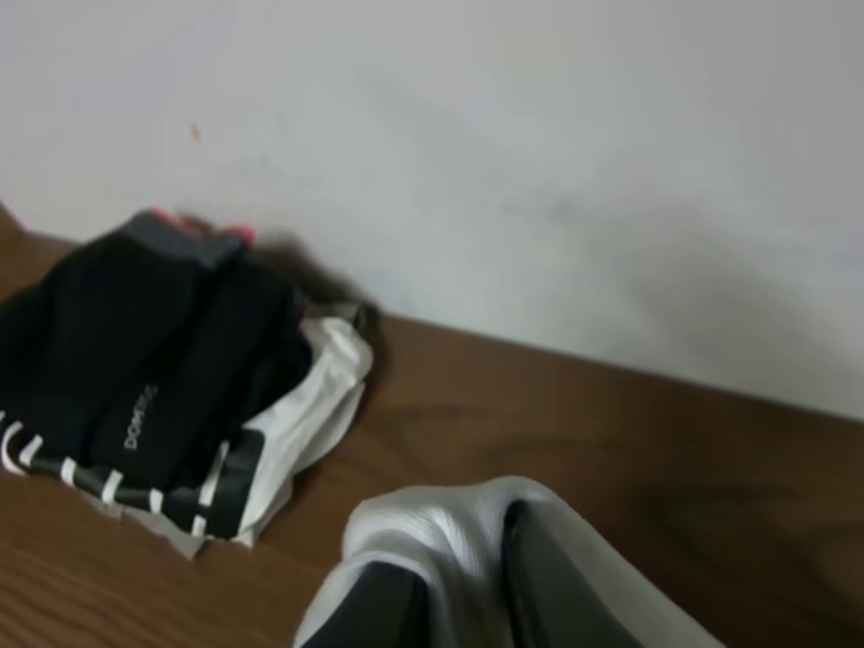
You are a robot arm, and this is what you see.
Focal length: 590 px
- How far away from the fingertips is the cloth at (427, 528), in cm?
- It measures 1.4 centimeters.
